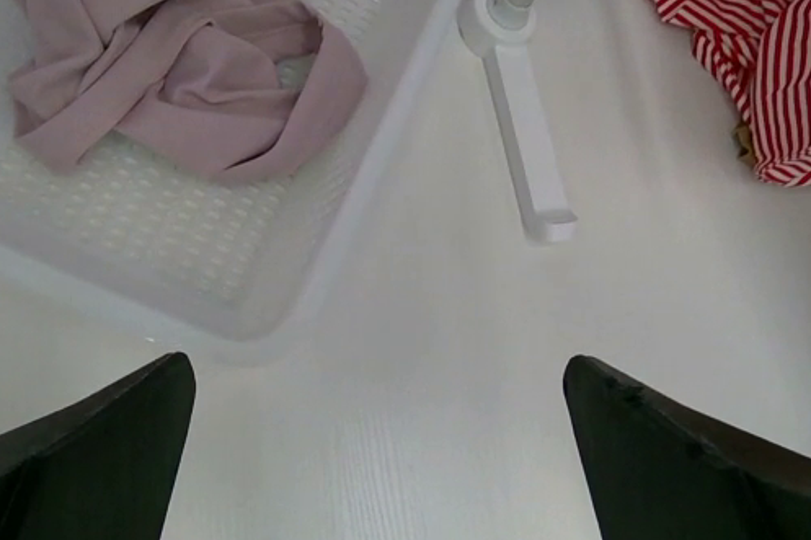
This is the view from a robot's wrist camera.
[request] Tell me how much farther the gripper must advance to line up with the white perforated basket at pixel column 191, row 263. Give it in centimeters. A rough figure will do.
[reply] 19 cm from the fingertips.
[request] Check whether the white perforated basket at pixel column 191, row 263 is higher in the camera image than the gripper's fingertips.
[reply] Yes.
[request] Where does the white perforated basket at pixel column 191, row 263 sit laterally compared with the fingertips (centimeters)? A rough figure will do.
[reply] Close to 13 cm left.
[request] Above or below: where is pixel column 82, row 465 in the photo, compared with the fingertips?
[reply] Pixel column 82, row 465 appears below the fingertips in the photo.
